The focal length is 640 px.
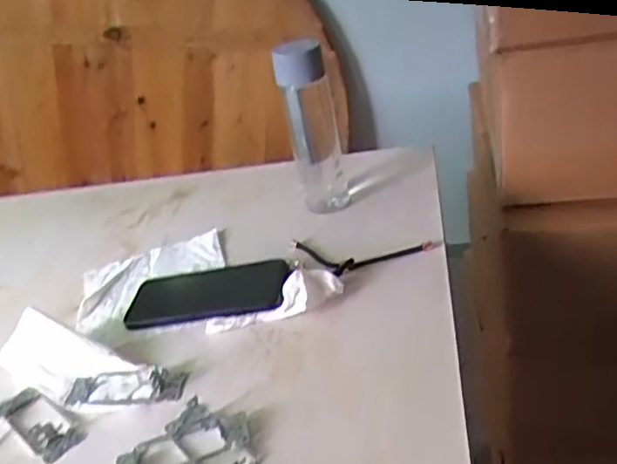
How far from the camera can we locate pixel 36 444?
522 millimetres

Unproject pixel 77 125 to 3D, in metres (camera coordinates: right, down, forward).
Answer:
(-0.552, -0.256, 1.522)

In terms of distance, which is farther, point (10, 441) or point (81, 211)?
point (81, 211)

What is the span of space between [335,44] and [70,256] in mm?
813

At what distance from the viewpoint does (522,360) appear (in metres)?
0.88

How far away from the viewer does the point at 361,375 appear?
564 millimetres

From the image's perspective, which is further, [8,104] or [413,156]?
[8,104]

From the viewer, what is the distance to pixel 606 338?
33.61 inches

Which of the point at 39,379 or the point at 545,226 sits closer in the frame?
the point at 39,379

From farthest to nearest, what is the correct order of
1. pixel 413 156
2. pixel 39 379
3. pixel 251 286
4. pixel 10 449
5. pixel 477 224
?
pixel 477 224
pixel 413 156
pixel 251 286
pixel 39 379
pixel 10 449

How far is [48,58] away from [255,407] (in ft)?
3.94

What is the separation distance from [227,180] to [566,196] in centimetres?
43.6

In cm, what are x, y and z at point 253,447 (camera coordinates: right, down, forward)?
(-4.2, 16.3, 47.9)

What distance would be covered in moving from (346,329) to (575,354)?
0.44 metres

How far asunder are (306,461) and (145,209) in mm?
481

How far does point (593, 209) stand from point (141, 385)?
0.56m

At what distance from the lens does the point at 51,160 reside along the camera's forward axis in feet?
5.08

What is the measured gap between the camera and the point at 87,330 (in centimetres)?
65.0

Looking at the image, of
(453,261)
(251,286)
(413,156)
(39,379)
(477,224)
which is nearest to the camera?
(39,379)

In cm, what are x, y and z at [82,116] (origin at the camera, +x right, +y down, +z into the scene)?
(-54.0, -27.6, 151.7)

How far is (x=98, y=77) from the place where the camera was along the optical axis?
57.95 inches

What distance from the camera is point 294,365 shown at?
55.6cm

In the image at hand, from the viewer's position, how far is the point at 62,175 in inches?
61.88
